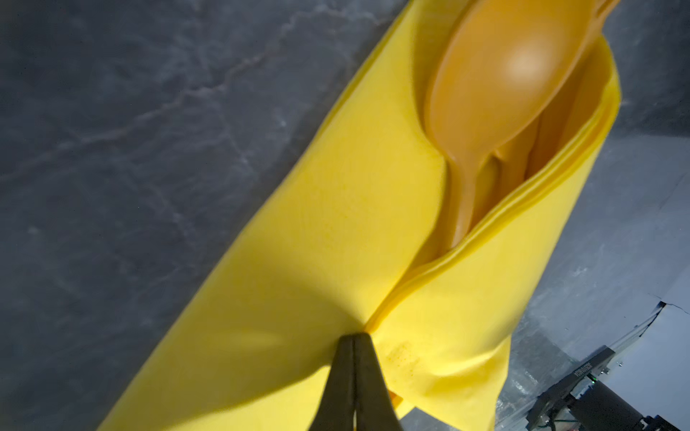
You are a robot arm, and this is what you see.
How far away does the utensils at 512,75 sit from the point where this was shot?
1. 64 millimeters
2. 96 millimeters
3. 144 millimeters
1
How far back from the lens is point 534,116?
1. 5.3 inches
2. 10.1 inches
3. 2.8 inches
3
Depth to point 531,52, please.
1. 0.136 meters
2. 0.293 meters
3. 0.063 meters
3
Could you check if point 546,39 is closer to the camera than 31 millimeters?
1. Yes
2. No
2
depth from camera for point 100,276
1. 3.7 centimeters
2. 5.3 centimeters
2
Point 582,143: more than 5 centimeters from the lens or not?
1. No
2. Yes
2
